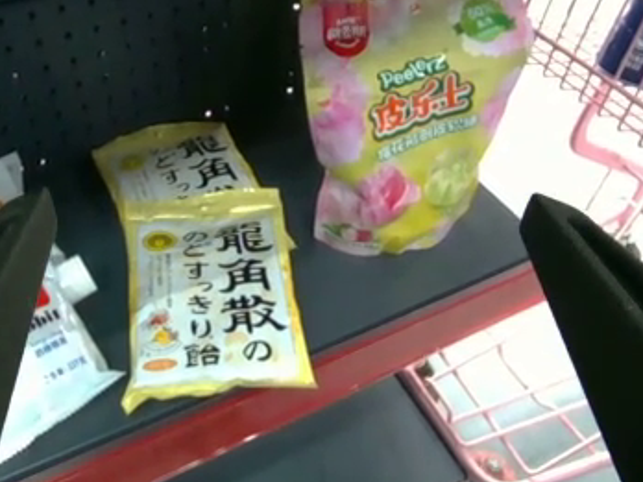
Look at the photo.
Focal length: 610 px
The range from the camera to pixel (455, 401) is 0.924 m.
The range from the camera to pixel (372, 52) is 0.432 m.
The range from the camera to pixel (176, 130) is 0.589 m.
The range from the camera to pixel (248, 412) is 0.425 m.
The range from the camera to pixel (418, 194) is 0.495 m.
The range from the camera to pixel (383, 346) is 0.484 m.
